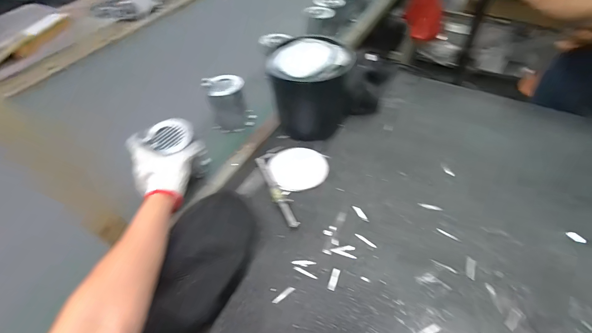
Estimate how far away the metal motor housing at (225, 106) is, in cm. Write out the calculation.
Edges: (219, 75), (240, 131)
True size: about 15.0 cm
Size in pixels = sqrt((240 - 219)^2 + (131 - 75)^2) = 60 px
Focal length: about 300 px
Depth = focal length * true size / size in pixels = 300 * 15.0 / 60 = 75.0 cm
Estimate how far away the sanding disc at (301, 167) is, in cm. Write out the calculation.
Edges: (268, 168), (329, 168)
True size: about 13.5 cm
Size in pixels = 329 - 268 = 61 px
Depth = focal length * true size / size in pixels = 300 * 13.5 / 61 = 66.4 cm
